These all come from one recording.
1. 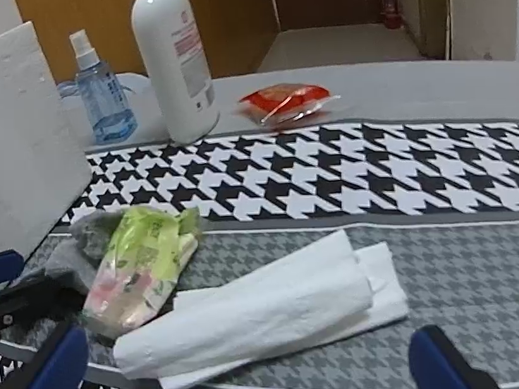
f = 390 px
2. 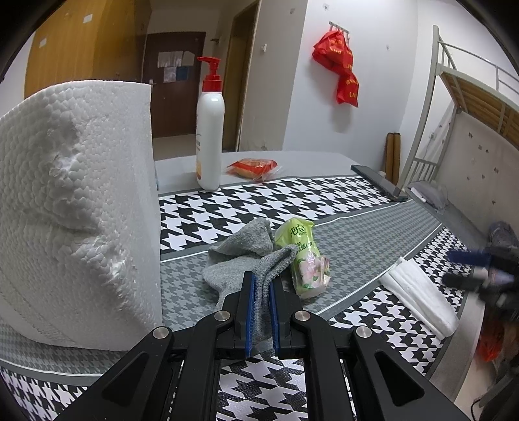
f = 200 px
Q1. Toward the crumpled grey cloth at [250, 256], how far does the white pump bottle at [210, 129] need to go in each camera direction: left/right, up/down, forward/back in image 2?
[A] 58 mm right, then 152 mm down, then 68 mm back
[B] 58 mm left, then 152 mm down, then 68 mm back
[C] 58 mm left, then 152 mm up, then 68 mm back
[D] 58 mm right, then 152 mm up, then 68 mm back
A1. A

